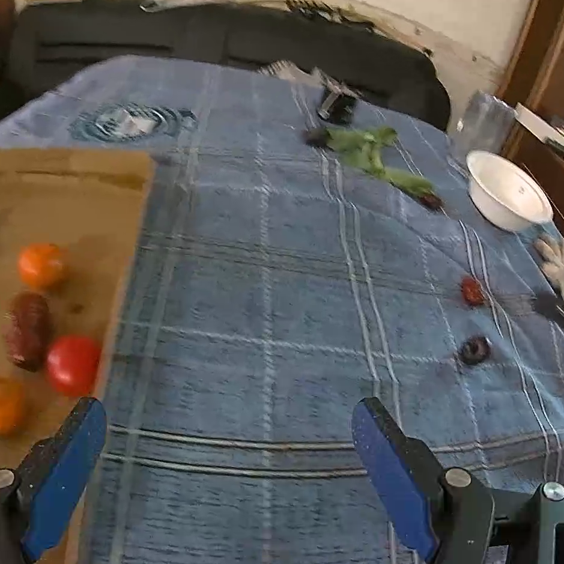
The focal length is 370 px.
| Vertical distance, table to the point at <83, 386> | 19mm |
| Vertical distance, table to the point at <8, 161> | 26mm |
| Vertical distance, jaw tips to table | 61mm |
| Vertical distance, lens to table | 182mm |
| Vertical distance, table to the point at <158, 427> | 0mm |
